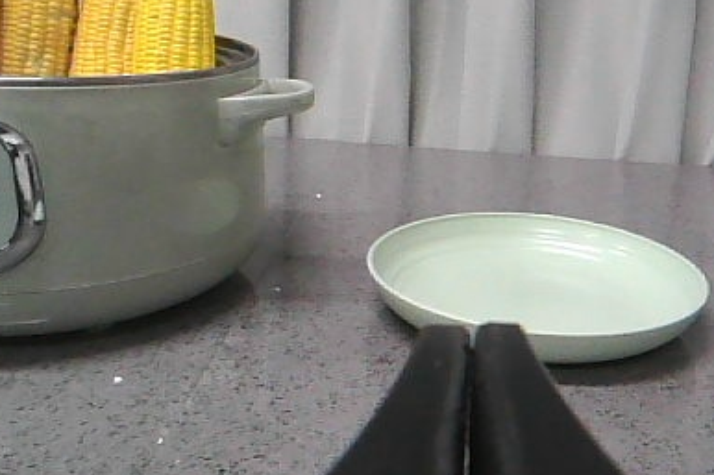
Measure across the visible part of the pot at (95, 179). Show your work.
True span ≈ 12.1 cm
Endpoints: (88, 77), (107, 322)
Span in pixels = √((107 − 88)² + (322 − 77)²) = 246 px
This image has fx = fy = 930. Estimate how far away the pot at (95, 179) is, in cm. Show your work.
Depth = focal length × true span / span in pixels = 930 × 12.1 / 246 = 45.7 cm
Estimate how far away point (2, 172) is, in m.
0.408
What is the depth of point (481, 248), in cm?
60.0
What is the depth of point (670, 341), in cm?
51.8
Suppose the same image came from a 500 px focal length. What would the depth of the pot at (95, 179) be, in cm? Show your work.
Depth = focal length × true span / span in pixels = 500 × 12.1 / 246 = 24.6 cm
